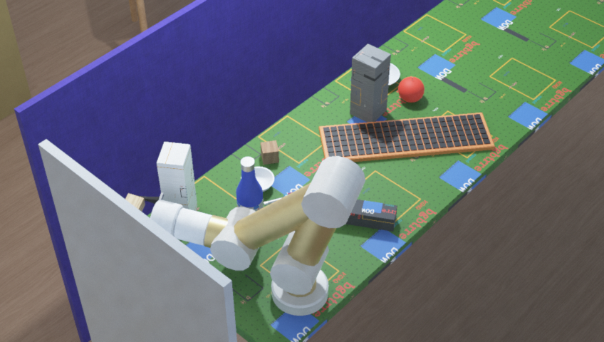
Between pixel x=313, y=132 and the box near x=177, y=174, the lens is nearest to the box near x=177, y=174.
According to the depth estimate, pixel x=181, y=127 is 2.81 m from the camera.
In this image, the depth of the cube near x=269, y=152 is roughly 2.43 m.
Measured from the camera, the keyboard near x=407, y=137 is 2.51 m away.
